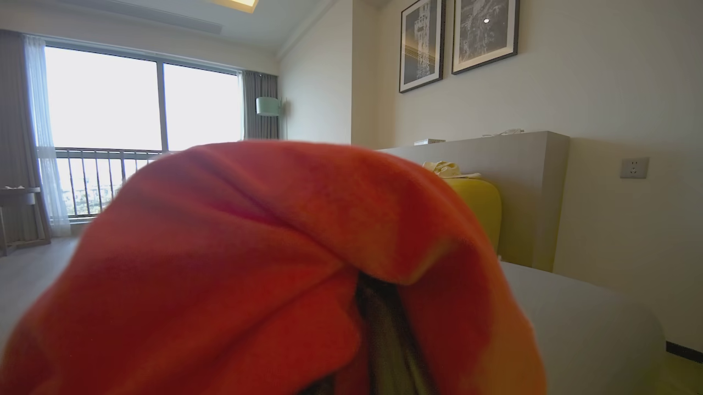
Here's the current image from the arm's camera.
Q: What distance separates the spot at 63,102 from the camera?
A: Approx. 9.5 feet
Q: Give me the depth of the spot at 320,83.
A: Approx. 9.4 feet
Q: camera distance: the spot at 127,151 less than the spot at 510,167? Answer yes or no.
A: No
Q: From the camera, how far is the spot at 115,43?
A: Approx. 10.0 feet
